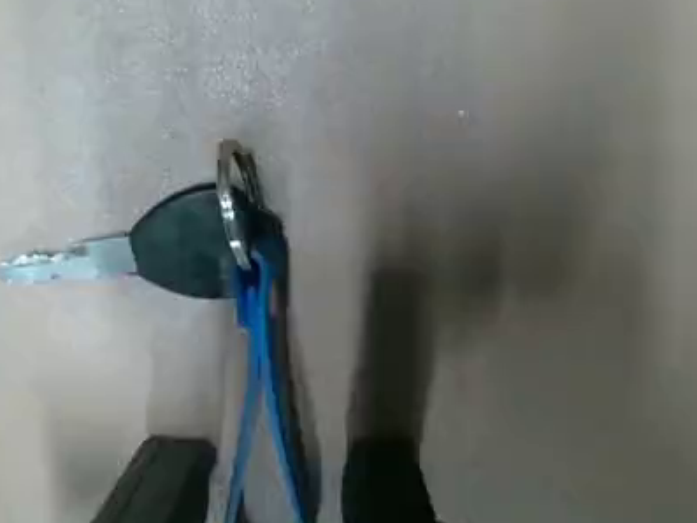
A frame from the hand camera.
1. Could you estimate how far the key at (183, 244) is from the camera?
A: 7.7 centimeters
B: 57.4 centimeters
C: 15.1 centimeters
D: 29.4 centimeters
C
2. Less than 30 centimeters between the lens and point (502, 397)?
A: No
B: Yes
B
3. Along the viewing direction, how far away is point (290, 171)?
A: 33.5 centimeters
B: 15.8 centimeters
B
